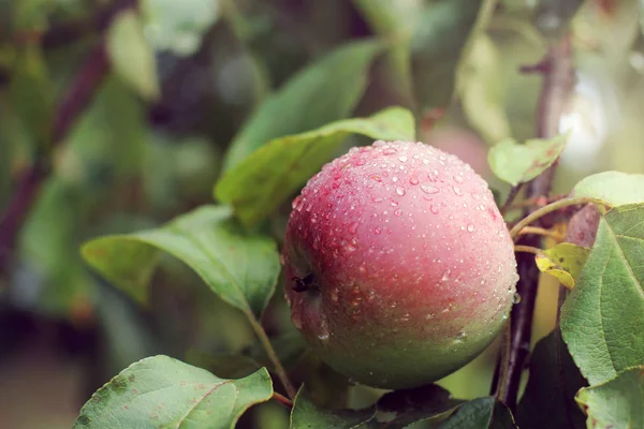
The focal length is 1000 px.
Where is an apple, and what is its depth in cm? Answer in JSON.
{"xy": [398, 265], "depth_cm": 27.6}
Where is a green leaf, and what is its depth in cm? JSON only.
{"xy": [298, 161], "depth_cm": 34.0}
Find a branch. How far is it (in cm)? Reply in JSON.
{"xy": [537, 190], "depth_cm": 34.2}
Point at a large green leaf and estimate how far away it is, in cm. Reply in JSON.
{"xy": [201, 251], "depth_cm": 33.8}
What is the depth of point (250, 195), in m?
0.348
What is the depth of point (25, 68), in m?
0.501
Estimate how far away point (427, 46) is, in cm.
43.1
